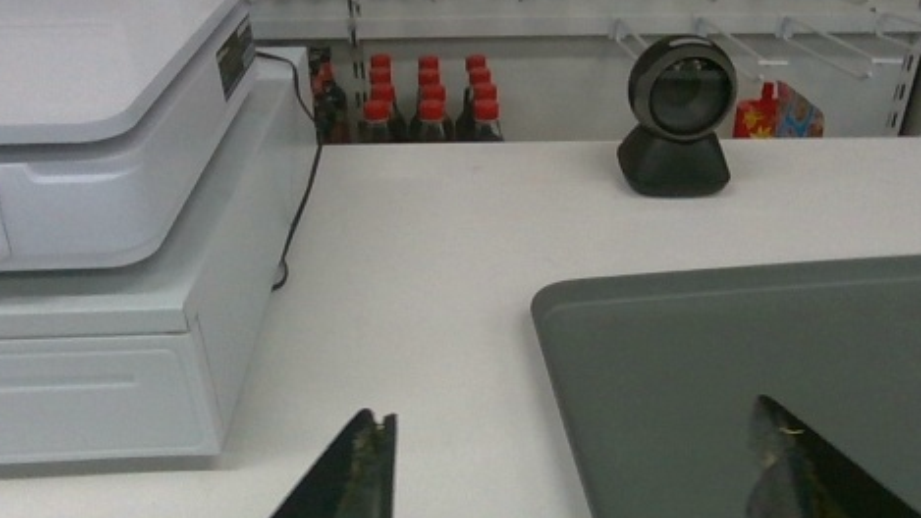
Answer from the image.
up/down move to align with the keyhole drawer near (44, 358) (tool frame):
163 millimetres down
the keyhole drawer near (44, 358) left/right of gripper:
left
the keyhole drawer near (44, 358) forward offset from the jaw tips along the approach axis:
218 millimetres
